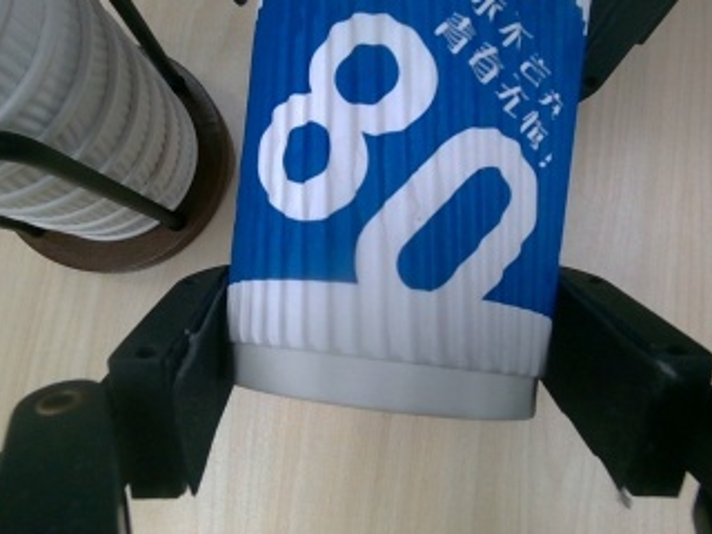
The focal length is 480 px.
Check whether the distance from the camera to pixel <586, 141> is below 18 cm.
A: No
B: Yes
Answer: A
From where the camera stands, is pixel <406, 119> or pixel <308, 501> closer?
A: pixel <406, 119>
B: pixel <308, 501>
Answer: A
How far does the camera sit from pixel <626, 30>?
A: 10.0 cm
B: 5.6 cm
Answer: A
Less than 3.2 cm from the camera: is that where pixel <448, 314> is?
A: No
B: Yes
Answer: A
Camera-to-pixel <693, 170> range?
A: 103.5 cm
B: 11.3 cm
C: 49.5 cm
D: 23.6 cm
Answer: D
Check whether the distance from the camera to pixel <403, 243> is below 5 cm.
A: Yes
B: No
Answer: B
